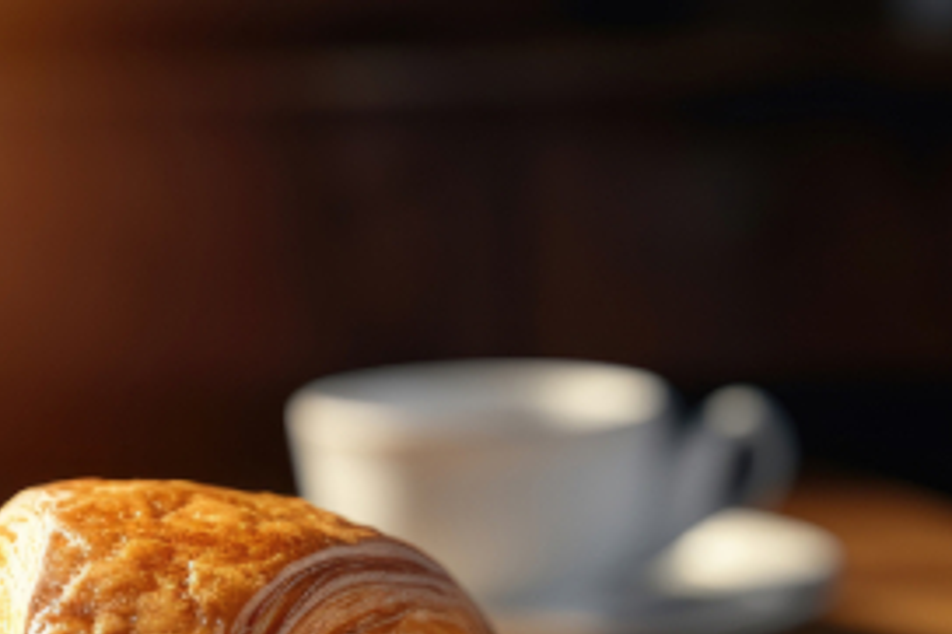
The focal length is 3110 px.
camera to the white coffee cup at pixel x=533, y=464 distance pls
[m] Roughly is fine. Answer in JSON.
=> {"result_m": 0.61}
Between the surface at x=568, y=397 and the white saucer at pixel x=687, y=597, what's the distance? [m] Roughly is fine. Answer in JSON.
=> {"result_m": 0.06}
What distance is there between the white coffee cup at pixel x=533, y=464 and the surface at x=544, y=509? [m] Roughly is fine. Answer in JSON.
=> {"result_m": 0.01}
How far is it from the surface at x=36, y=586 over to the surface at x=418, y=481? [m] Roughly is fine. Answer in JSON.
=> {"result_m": 0.21}
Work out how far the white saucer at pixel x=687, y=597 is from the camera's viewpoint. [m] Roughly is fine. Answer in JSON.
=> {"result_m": 0.63}
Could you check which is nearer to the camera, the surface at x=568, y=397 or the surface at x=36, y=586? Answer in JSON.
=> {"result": "surface at x=36, y=586"}
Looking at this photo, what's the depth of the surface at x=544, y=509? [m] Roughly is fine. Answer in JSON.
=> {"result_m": 0.61}
